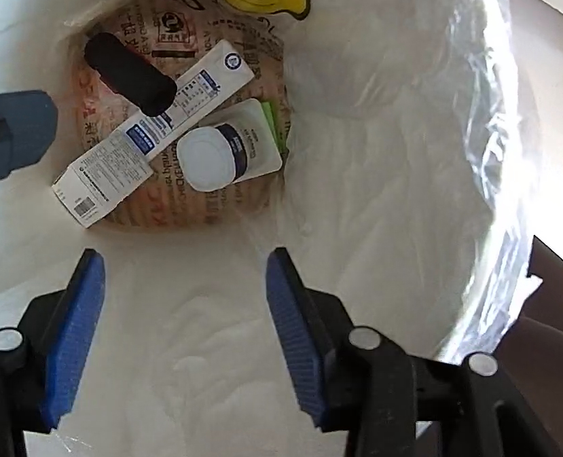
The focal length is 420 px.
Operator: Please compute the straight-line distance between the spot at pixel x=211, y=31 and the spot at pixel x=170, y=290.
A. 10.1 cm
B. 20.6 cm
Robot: B. 20.6 cm
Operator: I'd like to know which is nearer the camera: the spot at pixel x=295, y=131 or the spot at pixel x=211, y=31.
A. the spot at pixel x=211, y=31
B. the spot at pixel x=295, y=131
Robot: B. the spot at pixel x=295, y=131
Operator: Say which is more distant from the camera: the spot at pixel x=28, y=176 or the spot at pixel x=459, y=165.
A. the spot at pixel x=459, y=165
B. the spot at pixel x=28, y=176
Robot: B. the spot at pixel x=28, y=176
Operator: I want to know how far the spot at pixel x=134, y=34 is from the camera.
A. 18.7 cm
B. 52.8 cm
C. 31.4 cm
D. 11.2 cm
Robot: C. 31.4 cm
